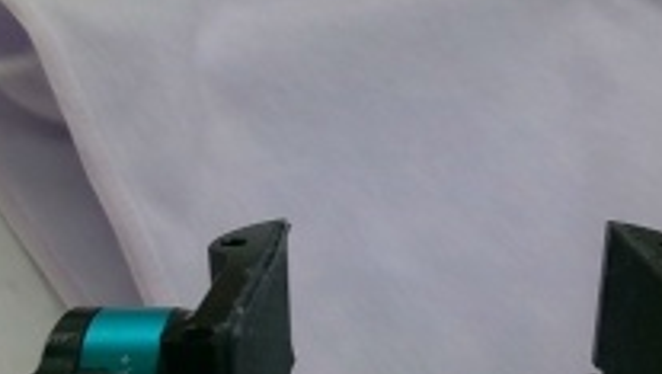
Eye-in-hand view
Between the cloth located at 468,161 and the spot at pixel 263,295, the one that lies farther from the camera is the cloth located at 468,161.
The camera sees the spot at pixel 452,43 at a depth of 274 mm.
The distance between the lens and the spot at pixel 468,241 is 208 mm.
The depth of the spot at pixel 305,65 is 240 mm.
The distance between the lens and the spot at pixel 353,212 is 208 mm.
